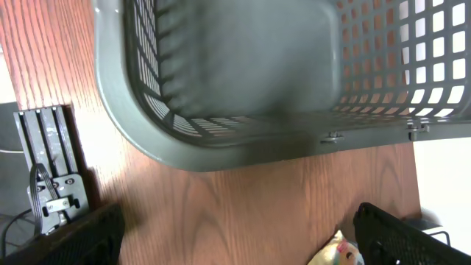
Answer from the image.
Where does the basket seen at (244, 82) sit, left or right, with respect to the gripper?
right

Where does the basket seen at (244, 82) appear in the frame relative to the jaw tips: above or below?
above

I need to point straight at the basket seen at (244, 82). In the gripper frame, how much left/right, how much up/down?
0.5 in to the right / 1.4 in down

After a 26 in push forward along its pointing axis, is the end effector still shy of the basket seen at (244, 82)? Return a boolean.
false

